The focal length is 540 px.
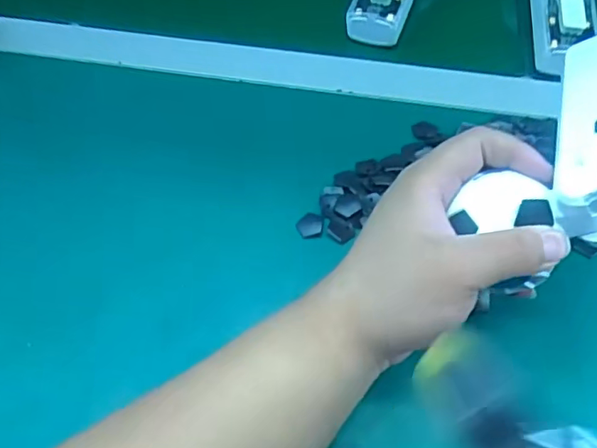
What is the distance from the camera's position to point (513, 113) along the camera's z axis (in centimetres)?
41.0

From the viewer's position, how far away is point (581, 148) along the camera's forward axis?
0.820 ft

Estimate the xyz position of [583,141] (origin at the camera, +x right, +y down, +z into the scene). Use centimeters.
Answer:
(13.5, -3.9, 25.1)

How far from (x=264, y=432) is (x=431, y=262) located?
0.348 ft

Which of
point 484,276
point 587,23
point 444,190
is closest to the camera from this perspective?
point 484,276

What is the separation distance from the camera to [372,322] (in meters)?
0.25

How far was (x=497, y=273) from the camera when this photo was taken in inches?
9.23

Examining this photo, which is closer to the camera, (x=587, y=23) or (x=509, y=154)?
(x=509, y=154)

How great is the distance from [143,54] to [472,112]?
280 millimetres

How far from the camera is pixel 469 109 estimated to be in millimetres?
420

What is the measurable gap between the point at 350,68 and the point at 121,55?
19.6cm

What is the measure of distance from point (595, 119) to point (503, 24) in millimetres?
314

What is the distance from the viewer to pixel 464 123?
41.4 cm

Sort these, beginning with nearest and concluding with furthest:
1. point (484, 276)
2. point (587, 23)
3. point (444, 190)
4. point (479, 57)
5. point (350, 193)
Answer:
1. point (484, 276)
2. point (444, 190)
3. point (350, 193)
4. point (587, 23)
5. point (479, 57)

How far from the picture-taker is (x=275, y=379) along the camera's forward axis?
0.24 metres

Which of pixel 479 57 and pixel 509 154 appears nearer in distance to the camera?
pixel 509 154

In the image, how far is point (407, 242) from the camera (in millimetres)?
244

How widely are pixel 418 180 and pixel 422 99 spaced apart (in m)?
0.19

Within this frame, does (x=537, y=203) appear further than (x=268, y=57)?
No

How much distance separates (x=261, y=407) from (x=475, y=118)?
28.4 cm

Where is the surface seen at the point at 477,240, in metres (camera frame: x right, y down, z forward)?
(0.078, 0.007, 0.233)

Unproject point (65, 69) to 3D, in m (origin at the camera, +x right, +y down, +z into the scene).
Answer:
(-0.192, -0.128, 0.450)

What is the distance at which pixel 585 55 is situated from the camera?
0.28 meters
